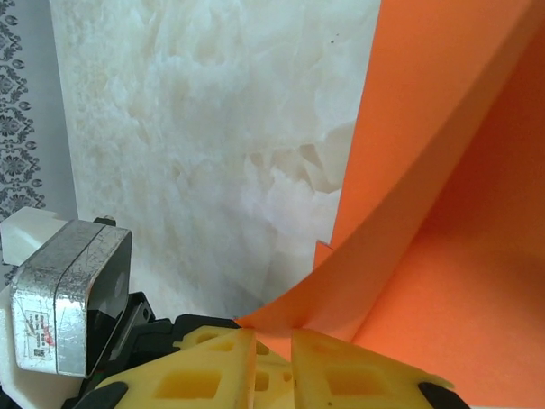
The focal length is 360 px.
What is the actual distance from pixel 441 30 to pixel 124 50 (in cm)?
27.1

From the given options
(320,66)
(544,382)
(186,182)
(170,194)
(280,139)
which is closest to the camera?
(544,382)

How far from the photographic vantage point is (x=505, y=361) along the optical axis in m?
0.100

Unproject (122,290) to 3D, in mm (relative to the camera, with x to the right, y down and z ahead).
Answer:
(-59, 34, 137)

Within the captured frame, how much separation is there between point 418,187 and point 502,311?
42 mm

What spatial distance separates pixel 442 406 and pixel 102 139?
0.397 meters

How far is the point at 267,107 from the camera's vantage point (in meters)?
0.168

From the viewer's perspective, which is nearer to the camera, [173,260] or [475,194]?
[475,194]

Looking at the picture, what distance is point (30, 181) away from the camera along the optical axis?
1.762ft

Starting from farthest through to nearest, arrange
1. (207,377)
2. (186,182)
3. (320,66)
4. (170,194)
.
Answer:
1. (170,194)
2. (186,182)
3. (320,66)
4. (207,377)

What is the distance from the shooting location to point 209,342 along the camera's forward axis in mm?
80

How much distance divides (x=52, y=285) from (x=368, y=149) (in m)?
0.109

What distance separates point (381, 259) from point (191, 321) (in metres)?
0.097

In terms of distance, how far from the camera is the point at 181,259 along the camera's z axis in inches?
10.48

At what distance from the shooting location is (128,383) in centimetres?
6.3

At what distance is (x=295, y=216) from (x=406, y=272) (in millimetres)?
60

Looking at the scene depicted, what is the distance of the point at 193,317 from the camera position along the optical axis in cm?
17.0

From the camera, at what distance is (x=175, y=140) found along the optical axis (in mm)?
246

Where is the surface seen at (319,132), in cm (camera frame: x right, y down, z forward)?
(1.9, -2.9, 14.5)

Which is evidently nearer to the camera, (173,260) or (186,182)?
(186,182)

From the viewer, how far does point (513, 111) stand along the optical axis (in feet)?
0.288

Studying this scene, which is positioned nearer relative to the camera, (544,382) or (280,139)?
(544,382)

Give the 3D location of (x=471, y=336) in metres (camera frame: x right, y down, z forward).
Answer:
(0.060, 0.040, 0.105)
